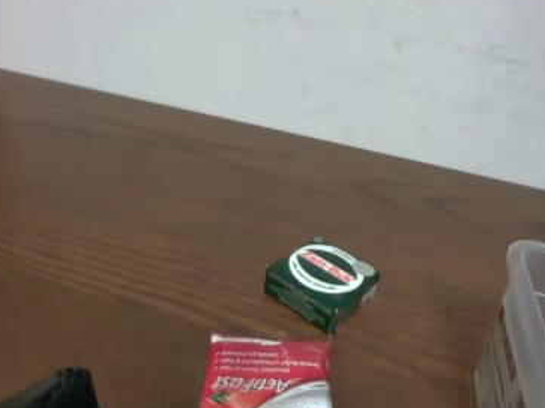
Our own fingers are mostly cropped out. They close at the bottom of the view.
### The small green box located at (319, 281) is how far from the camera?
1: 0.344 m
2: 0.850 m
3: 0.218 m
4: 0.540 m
1

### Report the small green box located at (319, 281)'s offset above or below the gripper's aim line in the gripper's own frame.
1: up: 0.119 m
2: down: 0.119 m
2

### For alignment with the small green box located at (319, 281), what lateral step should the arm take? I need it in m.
Right: 0.001 m

